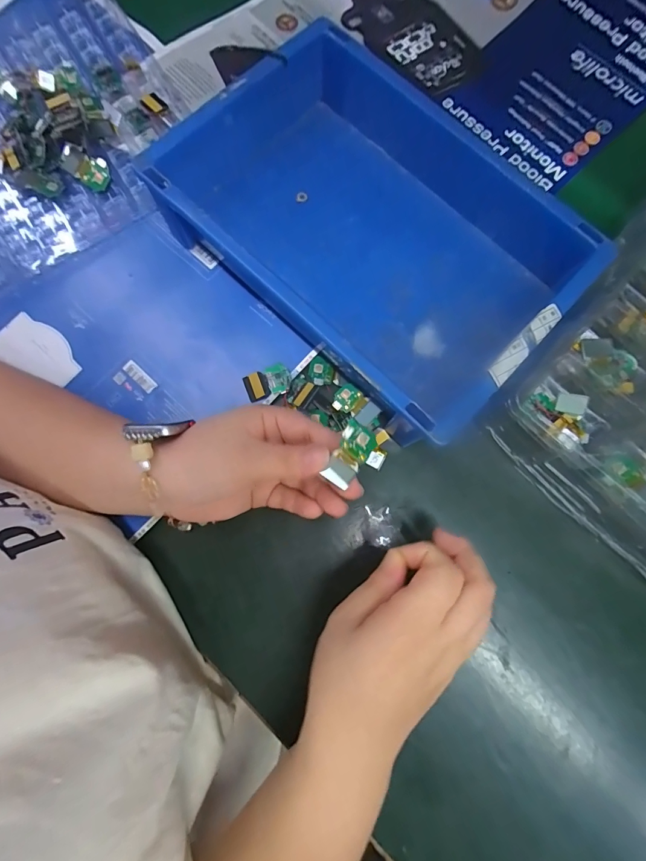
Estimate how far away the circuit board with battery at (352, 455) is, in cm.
23.2
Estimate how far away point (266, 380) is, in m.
0.309
